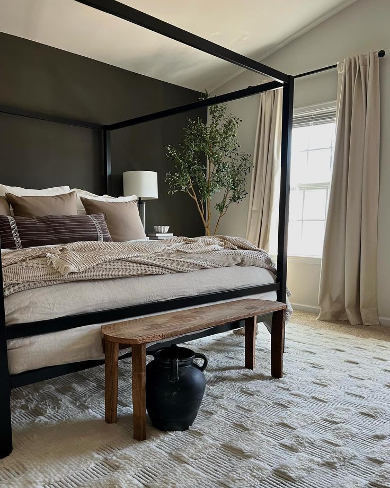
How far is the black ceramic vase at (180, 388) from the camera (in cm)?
185.2
